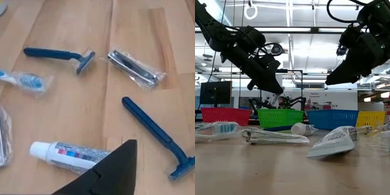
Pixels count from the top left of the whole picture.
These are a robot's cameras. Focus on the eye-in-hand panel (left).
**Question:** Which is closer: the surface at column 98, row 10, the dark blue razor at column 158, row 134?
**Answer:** the dark blue razor at column 158, row 134

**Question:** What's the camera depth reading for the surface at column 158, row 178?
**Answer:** 211 mm

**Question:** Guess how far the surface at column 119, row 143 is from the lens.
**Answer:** 246 mm

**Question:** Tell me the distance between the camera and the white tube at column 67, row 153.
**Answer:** 227 mm

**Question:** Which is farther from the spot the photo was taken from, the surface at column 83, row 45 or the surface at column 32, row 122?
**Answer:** the surface at column 83, row 45

